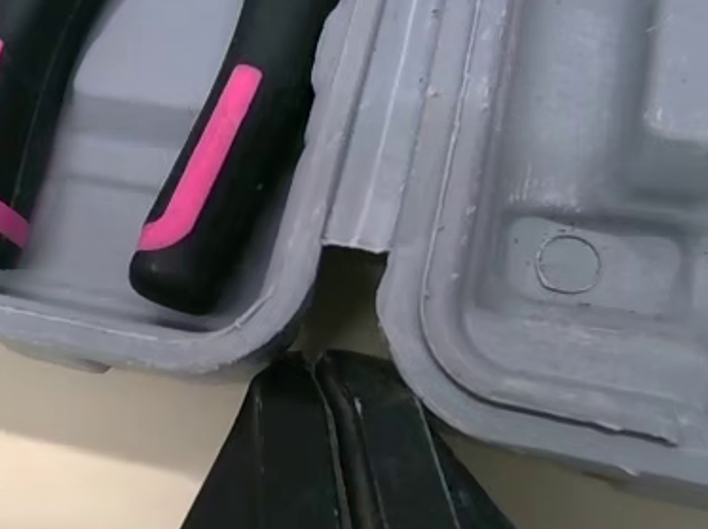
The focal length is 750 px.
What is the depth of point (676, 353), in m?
0.075
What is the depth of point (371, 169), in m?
0.084
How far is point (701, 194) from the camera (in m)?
0.088
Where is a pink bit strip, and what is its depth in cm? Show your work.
Position in the image: (179, 218)
Endpoints: (157, 248), (258, 70)
Size in pixels = sqrt((258 - 157)**2 + (248 - 70)**2) = 205 px
Actual size ~ 2.6 cm
Distance from the camera = focal length * actual size / size in pixels = 750 * 2.6 / 205 = 9.5 cm
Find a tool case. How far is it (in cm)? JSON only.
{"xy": [583, 124], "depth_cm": 9.3}
